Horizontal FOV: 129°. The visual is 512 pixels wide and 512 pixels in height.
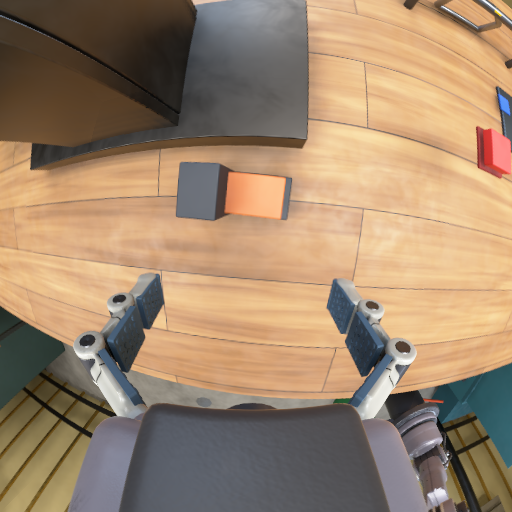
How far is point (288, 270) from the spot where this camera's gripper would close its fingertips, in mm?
230

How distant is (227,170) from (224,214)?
53 millimetres

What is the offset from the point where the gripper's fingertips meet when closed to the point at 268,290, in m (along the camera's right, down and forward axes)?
(0.027, 0.035, 0.235)

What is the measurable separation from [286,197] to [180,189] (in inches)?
5.69

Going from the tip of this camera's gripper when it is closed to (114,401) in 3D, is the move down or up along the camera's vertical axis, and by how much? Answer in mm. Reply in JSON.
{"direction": "down", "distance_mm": 28}

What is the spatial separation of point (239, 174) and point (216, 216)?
2.46 inches

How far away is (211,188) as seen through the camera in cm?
22.0

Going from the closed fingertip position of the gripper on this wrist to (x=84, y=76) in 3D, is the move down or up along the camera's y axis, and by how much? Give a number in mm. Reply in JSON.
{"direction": "up", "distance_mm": 150}

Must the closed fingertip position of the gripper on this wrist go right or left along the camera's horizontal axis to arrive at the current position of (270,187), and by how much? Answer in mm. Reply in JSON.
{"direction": "right", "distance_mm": 23}

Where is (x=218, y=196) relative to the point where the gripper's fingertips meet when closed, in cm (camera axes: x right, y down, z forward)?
(-3.3, -8.3, 8.9)

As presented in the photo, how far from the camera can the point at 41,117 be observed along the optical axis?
0.420ft

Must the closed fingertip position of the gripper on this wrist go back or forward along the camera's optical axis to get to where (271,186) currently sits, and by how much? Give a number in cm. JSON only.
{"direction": "forward", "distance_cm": 11.7}

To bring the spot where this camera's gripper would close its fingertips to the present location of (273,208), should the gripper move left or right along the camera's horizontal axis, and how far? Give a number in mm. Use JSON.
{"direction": "right", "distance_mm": 26}

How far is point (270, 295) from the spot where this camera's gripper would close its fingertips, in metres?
0.243

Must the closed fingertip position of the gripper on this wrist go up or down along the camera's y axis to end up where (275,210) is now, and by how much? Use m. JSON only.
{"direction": "up", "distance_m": 0.075}

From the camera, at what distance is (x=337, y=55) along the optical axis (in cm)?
25.5

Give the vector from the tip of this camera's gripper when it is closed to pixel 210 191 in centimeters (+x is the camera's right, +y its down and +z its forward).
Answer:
(-4.0, -8.7, 8.2)

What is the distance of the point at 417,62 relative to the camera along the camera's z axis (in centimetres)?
23.2

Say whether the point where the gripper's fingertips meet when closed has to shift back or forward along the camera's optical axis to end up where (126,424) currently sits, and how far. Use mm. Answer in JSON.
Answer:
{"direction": "back", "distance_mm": 102}

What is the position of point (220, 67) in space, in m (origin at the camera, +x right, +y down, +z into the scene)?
(-0.048, -0.255, 0.231)
